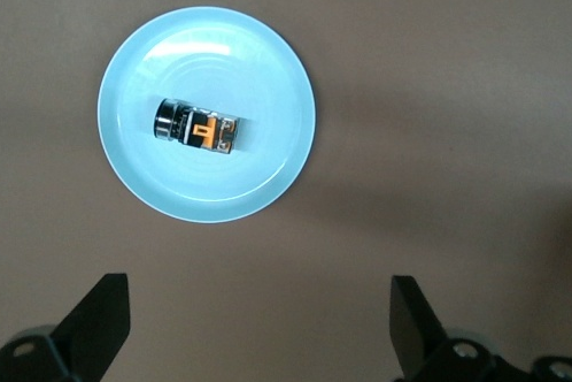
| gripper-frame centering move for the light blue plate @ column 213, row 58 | Left by 2 in, up by 4 in. |
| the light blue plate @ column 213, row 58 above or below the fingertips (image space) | Above. |
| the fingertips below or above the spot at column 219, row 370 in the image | Above. |
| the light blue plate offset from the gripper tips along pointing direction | 9 in. |
